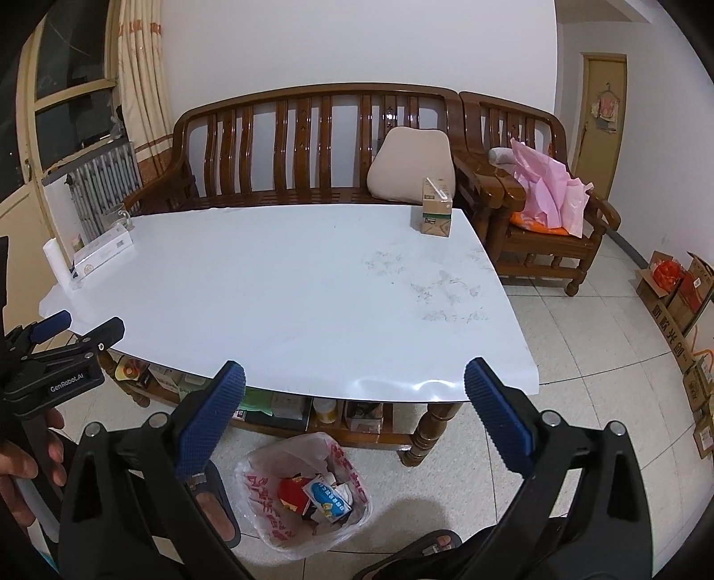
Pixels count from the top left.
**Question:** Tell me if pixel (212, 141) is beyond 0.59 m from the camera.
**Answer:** Yep

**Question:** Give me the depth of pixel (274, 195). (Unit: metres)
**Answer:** 1.331 m

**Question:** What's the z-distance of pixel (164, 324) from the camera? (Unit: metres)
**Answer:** 0.331 m

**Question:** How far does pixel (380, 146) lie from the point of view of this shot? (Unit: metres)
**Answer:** 1.275 m

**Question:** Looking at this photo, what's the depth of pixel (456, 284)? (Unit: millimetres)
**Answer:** 388 mm

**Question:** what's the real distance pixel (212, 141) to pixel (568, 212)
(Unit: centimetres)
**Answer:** 186.8 cm

